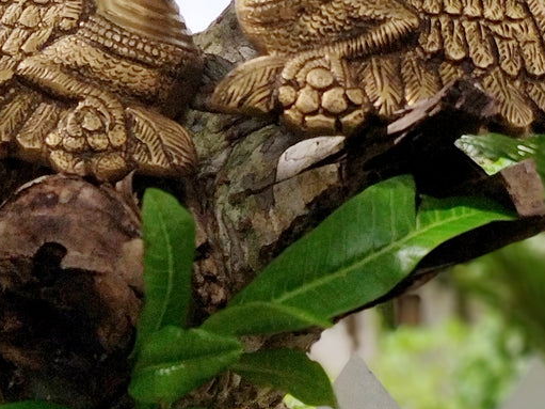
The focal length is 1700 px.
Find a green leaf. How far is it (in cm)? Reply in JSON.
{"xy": [359, 251], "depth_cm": 56.2}
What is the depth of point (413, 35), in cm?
58.8
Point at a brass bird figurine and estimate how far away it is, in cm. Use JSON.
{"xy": [413, 10], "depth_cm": 59.3}
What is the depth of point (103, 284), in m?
0.558
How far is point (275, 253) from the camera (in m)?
0.593
